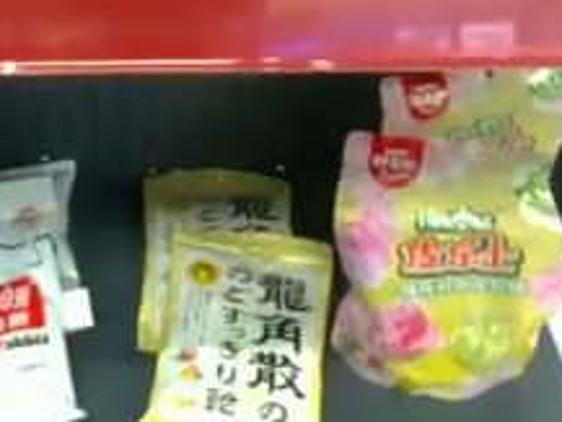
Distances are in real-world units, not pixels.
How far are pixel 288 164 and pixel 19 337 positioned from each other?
0.310 metres

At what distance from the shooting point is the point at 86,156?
0.785 meters

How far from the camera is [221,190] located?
0.783 metres

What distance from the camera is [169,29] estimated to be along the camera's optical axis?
29.9 centimetres

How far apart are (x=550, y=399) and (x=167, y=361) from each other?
30.4 cm

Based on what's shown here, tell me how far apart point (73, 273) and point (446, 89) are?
0.337 meters

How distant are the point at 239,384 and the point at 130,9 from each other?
1.332 ft

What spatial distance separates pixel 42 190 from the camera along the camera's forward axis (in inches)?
27.91

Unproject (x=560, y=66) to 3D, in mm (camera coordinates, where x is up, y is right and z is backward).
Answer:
(55, 103, -336)

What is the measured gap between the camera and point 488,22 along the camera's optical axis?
322mm

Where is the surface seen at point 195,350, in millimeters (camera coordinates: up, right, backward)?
(-108, -66, -658)

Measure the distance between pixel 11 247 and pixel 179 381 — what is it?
17.7cm

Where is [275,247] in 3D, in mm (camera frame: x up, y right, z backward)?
(-31, -6, -741)

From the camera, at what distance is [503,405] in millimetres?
699

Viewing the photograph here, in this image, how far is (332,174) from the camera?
83.2cm

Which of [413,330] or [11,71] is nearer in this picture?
[11,71]

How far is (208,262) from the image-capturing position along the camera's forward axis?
71.7 cm

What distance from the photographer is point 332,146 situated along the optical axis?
81.4 cm

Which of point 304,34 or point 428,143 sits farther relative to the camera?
point 428,143

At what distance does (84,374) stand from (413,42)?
1.432 feet
